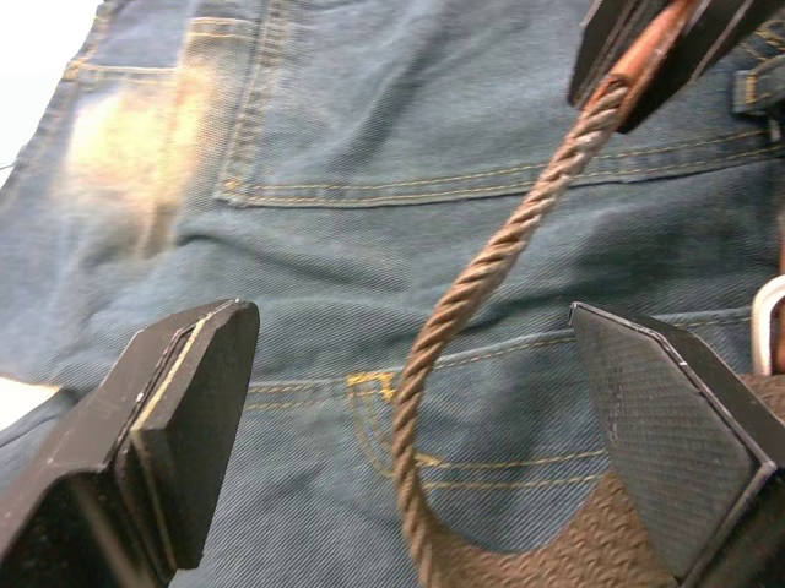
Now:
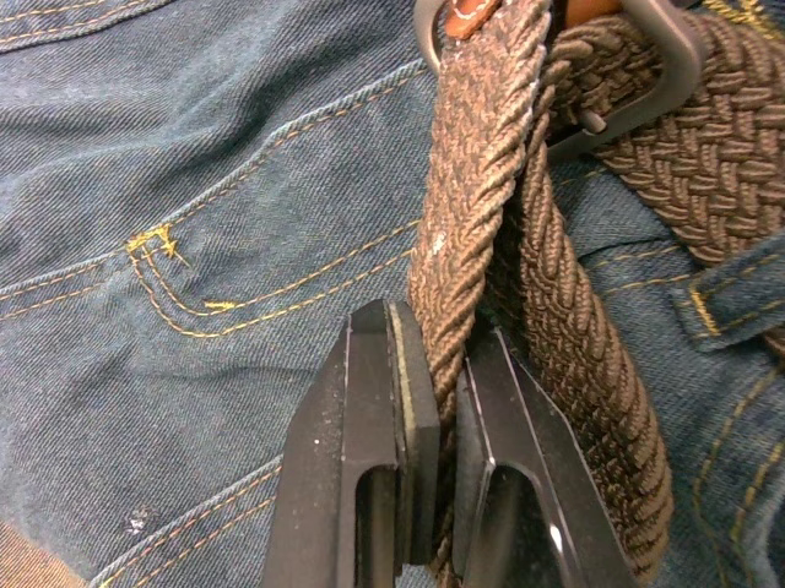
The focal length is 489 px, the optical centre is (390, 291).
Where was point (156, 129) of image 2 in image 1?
[398, 294]
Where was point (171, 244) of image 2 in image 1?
[390, 391]
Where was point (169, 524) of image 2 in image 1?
out of view
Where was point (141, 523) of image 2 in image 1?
out of view
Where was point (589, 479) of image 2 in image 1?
on the gripper
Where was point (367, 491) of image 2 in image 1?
on the gripper
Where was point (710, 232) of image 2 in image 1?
out of view
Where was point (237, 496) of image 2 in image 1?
out of view
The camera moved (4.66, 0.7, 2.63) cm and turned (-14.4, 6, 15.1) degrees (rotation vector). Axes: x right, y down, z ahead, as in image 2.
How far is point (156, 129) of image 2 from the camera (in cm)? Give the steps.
Match in image 1: (398, 294)
Lens distortion: small
With the camera's turn undone = (398, 294) rotated by (14.4, -6, -15.1) degrees = (330, 174)
Parallax in x = 330 − 156 = 174 px
Pixels from centre = 330 − 390 = -60 px
Depth = (focal length × move right − pixels from centre × move ahead) / parallax = (489 × 4.66 − (-60) × 2.63) / 174 = (2278.74 − (-157.8)) / 174 = 2436.54 / 174 = 14.0 cm
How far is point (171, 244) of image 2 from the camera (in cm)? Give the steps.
Match in image 1: (390, 391)
Lens distortion: small
With the camera's turn undone = (390, 391) rotated by (14.4, -6, -15.1) degrees = (349, 271)
Parallax in x = 349 − 171 = 178 px
Pixels from centre = 349 − 390 = -41 px
Depth = (focal length × move right − pixels from centre × move ahead) / parallax = (489 × 4.66 − (-41) × 2.63) / 178 = (2278.74 − (-107.83)) / 178 = 2386.57 / 178 = 13.4 cm
